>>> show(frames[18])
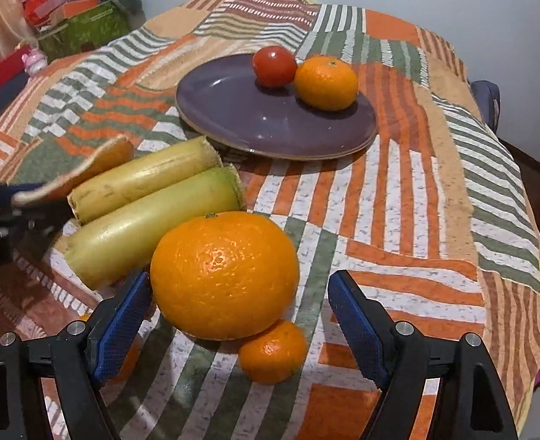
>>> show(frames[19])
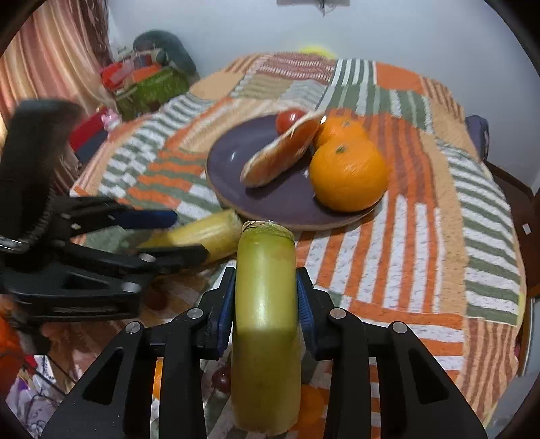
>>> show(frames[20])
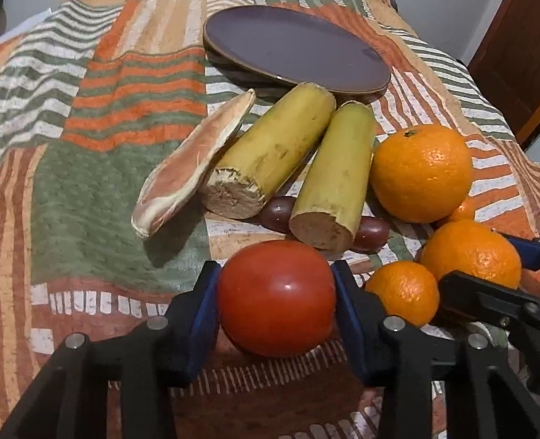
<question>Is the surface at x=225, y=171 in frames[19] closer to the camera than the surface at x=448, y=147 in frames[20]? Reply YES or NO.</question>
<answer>NO.</answer>
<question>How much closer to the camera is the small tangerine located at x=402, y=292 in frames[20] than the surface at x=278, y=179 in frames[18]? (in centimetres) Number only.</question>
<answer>7.4</answer>
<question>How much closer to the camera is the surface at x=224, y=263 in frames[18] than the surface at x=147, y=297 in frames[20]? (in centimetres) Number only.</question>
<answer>2.3</answer>
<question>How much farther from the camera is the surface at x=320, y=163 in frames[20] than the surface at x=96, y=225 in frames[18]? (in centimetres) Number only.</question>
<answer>2.6</answer>
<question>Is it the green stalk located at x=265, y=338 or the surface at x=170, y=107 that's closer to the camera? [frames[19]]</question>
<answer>green stalk located at x=265, y=338</answer>
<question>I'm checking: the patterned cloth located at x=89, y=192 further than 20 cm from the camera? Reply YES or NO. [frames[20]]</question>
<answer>NO.</answer>
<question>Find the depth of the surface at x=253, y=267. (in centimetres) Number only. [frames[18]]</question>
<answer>9.8</answer>
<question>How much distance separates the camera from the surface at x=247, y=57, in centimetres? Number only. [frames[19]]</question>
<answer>44.8</answer>
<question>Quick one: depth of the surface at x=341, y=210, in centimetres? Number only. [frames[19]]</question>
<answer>16.1</answer>
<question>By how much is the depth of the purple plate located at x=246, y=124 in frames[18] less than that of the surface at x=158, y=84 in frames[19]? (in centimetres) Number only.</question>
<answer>87.7</answer>
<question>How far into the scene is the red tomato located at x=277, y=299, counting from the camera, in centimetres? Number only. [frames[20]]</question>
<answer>9.1</answer>
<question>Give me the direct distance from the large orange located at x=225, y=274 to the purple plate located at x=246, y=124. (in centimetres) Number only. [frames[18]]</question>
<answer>16.2</answer>
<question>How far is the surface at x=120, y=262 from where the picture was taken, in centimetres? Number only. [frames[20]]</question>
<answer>12.4</answer>
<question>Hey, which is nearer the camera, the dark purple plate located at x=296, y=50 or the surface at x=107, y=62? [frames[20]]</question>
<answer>surface at x=107, y=62</answer>
